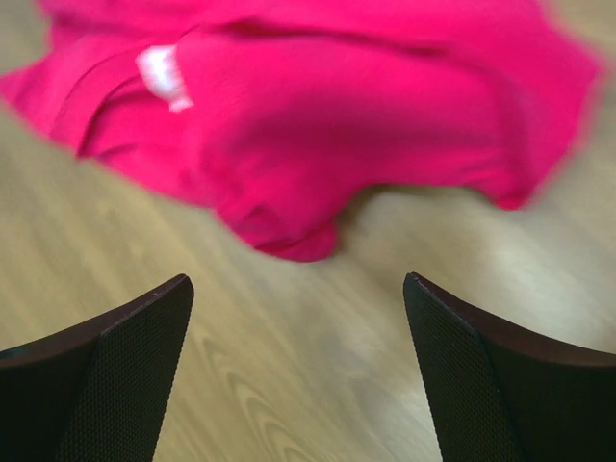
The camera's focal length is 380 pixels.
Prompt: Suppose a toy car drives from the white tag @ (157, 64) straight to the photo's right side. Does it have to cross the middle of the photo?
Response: yes

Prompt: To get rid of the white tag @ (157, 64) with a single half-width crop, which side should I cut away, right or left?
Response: left

